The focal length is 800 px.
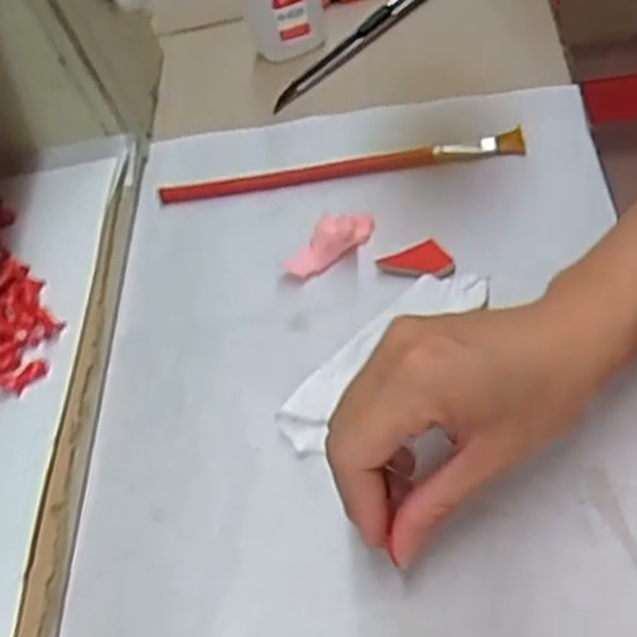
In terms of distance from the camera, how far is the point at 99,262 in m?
0.423

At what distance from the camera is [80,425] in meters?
0.366

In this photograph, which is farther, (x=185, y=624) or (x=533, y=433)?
(x=185, y=624)

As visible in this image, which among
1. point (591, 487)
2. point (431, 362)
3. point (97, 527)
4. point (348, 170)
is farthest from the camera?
point (348, 170)

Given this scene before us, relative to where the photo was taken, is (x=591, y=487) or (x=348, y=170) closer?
(x=591, y=487)

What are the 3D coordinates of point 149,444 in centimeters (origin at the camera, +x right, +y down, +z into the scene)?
(-7.2, 5.7, 36.3)

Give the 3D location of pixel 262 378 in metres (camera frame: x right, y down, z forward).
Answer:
(-0.023, 0.029, 0.370)

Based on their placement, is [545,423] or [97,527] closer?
[545,423]

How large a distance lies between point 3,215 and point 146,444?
0.159 metres

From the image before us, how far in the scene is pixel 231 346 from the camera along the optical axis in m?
0.385

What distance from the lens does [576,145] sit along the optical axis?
414mm

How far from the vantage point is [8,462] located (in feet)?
1.158

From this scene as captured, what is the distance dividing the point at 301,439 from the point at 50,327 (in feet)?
0.440

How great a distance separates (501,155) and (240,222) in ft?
0.459

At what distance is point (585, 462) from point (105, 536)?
0.199m

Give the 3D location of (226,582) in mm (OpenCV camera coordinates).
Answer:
(-36, 105, 314)

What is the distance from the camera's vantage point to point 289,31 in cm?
51.7

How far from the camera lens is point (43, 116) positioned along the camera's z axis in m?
0.471

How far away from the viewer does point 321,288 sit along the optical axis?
0.399 meters

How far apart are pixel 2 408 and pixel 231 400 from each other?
9.7cm

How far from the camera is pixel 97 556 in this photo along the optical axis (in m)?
0.336

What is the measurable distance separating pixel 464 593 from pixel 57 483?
172 millimetres

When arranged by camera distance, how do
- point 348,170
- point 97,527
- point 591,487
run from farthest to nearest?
1. point 348,170
2. point 97,527
3. point 591,487
